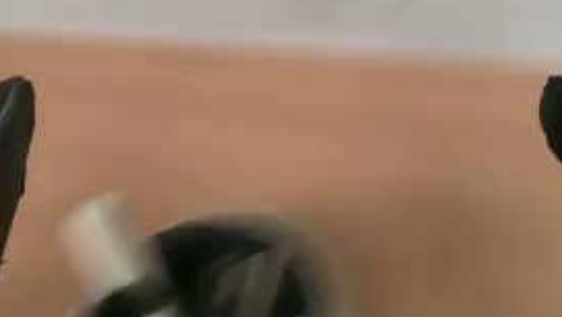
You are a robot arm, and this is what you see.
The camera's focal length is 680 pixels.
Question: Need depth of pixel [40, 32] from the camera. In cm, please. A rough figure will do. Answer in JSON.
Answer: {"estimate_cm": 99}

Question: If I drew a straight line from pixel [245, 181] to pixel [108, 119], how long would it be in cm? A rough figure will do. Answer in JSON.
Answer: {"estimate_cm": 25}

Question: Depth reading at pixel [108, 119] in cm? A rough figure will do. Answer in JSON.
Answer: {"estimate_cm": 87}

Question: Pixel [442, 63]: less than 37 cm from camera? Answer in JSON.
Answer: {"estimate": false}

